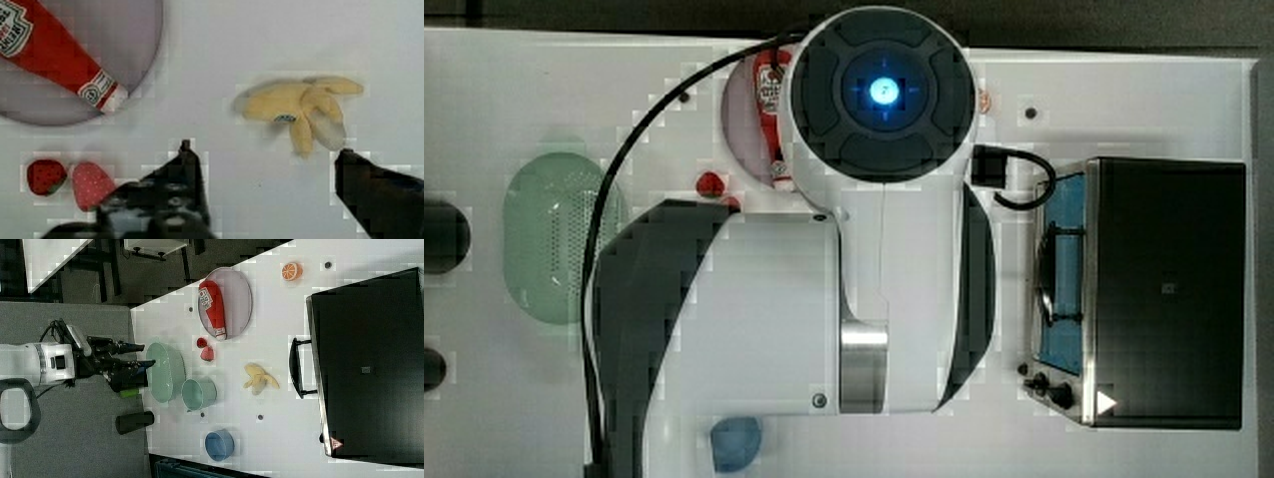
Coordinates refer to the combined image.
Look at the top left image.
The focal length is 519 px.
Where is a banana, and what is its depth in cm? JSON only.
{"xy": [300, 108], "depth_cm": 57.6}
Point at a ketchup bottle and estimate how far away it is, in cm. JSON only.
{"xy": [24, 37], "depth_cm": 51.7}
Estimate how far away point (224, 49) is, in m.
0.58
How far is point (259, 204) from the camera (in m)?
0.58
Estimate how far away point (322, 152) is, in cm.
58.6
